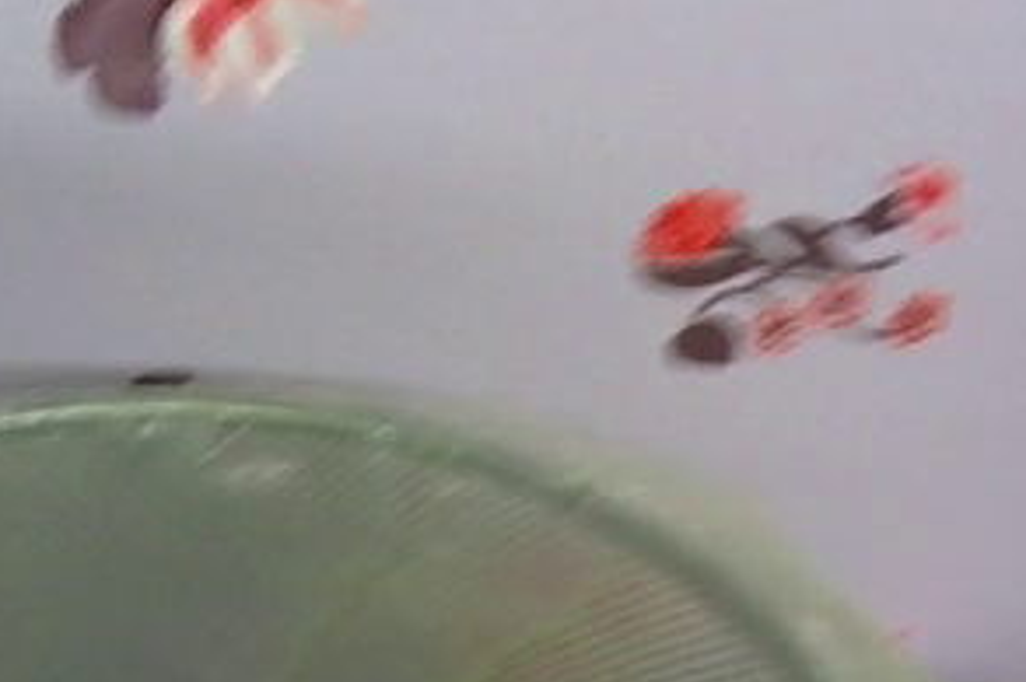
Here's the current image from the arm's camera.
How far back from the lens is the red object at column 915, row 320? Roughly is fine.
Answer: about 476 millimeters
